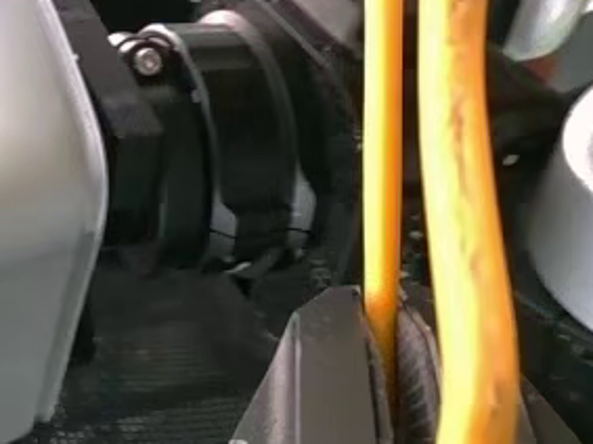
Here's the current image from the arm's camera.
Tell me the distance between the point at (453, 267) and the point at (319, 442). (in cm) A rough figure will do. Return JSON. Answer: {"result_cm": 2}
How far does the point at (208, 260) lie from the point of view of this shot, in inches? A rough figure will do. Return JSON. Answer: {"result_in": 8}
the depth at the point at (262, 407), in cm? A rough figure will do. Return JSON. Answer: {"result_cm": 8}
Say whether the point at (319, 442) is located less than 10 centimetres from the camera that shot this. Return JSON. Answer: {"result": true}
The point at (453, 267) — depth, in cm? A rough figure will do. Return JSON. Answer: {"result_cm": 6}
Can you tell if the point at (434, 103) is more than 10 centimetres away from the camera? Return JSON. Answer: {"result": false}
